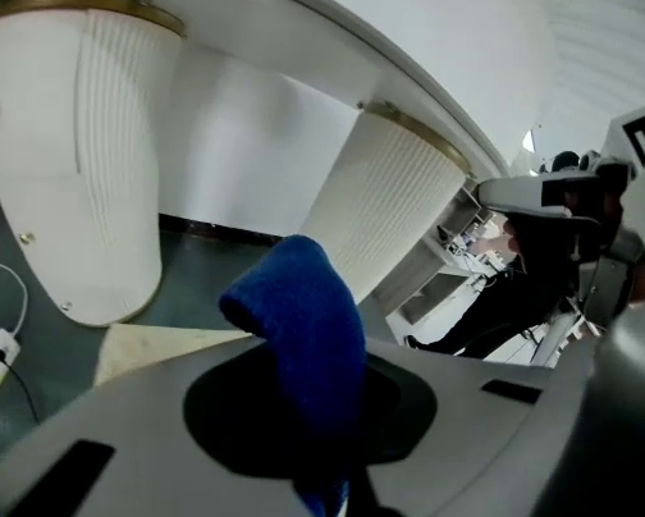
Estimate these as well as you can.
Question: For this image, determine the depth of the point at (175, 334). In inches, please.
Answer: Roughly 6.6 in from the viewpoint.

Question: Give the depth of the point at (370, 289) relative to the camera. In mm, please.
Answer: Maybe 540 mm.

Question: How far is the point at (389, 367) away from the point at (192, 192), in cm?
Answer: They're about 81.4 cm apart.

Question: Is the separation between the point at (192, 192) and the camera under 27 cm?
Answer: no

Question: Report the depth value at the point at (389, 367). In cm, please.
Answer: 7.6 cm or so.

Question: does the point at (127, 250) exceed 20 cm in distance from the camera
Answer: yes

